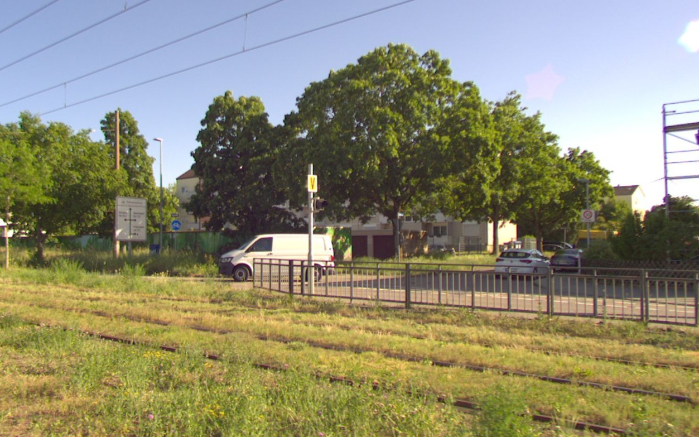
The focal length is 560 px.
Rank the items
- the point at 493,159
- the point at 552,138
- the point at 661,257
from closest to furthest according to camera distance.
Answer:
the point at 661,257 < the point at 493,159 < the point at 552,138

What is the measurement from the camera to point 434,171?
3247cm

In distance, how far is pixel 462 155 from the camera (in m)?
29.8

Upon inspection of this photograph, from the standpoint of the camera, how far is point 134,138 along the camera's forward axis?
4447 centimetres

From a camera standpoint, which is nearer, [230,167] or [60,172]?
[230,167]

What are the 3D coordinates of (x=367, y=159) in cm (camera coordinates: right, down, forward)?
(95, -333, 3288)

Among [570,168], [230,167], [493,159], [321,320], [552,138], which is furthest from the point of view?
[570,168]

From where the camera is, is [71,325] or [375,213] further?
[375,213]

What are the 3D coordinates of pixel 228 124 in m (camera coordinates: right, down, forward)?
(-7.90, -5.95, 35.64)

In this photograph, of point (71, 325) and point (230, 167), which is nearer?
point (71, 325)

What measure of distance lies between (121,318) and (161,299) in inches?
182

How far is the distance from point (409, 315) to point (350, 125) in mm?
18770

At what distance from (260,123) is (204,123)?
3922 mm

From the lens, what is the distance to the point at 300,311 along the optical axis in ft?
42.3

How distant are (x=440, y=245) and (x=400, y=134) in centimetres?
4442

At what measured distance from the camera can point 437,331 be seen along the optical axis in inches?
416

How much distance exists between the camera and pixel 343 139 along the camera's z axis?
98.4 feet

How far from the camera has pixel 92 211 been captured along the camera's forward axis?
3726 centimetres

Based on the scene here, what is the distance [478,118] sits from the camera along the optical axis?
30768mm

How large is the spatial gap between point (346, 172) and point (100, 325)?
63.4 ft

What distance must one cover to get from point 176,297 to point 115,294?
3016 millimetres

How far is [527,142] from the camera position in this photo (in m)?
46.9

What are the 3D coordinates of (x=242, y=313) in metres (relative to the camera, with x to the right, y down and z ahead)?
(-2.55, 2.22, 13.08)
